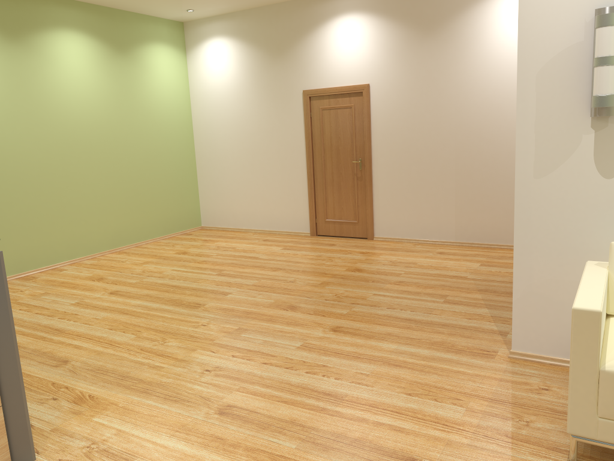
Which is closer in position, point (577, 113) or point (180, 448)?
point (180, 448)

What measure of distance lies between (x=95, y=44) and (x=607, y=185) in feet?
21.3

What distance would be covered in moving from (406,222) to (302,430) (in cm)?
471

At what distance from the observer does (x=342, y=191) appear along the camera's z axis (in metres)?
7.58

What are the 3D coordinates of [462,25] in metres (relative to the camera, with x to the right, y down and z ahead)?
(1.85, -2.44, 6.33)

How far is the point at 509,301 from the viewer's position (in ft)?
15.2

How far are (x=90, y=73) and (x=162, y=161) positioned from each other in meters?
1.67

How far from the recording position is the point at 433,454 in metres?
2.54

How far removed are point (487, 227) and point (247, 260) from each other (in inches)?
119

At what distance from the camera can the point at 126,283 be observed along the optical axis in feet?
19.2

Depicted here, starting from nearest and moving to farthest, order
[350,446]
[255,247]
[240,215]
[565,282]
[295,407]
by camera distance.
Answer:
1. [350,446]
2. [295,407]
3. [565,282]
4. [255,247]
5. [240,215]

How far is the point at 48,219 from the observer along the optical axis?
667cm

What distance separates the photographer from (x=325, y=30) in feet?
23.8

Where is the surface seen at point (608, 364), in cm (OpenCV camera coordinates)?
(130, 58, 229)

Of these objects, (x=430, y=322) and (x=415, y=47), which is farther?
(x=415, y=47)

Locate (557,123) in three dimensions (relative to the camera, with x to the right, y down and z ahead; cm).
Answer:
(148, -63, 314)

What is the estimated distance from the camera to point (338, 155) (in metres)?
7.51

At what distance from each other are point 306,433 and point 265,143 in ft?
19.2

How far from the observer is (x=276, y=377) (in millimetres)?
3419

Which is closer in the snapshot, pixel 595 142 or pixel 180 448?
pixel 180 448

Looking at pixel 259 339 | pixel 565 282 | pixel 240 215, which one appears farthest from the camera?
pixel 240 215

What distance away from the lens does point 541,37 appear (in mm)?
3098

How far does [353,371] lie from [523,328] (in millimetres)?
1139
